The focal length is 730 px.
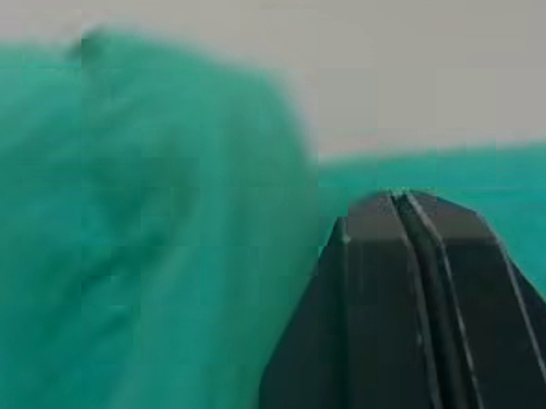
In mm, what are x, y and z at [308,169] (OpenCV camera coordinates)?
(5, -5, 98)

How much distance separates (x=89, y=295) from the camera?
8.6cm

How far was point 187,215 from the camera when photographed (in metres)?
0.085

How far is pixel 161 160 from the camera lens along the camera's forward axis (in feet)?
0.299

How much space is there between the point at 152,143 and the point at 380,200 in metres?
0.031

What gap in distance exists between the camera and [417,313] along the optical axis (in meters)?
0.067

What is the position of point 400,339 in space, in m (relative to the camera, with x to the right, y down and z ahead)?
(0.011, 0.012, 0.064)

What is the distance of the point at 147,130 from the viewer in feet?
0.309

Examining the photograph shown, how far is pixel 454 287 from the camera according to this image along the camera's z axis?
6.8 cm

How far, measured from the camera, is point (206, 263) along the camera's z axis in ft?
0.264

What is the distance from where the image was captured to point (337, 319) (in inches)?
2.67

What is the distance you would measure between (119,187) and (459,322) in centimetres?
4.6

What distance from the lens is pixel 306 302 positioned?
7.1 cm

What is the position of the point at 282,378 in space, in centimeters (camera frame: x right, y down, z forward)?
(0.1, 1.5, 6.4)
